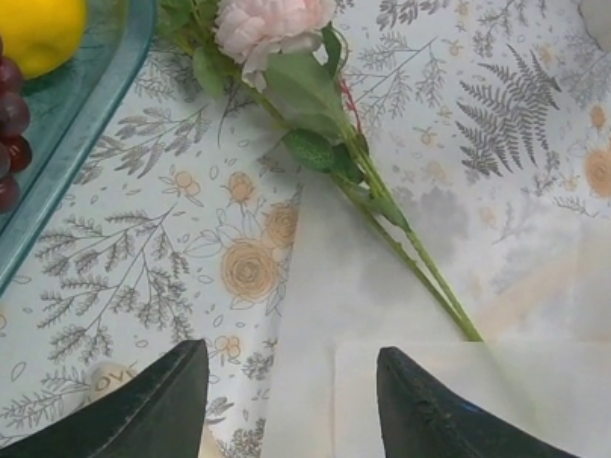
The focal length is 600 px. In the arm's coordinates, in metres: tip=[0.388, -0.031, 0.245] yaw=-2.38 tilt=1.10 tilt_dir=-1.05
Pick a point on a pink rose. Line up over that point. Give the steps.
Pink rose: at (274, 14)
Where the gripper would land: (131, 373)
Gap right in the picture ≈ 0.054 m
Gap up in the picture ≈ 0.200 m
Picture right, in the arm's axes = (cos(yaw), sin(yaw)) = (cos(-2.38), sin(-2.38)) = (-0.724, -0.690)
Picture up, in the arm's axes = (-sin(yaw), cos(yaw)) = (0.690, -0.724)
Move = gap right × picture right + gap up × picture up = 0.054 × (-0.724, -0.690) + 0.200 × (0.690, -0.724) = (0.099, -0.182) m
Target = tip + move = (0.388, -0.031) + (0.099, -0.182) = (0.487, -0.213) m
Length of the move = √(0.099² + (-0.182)²) = 0.207 m
Lined up to begin with (within 0.02 m)? 0.207 ≥ 0.02, so no
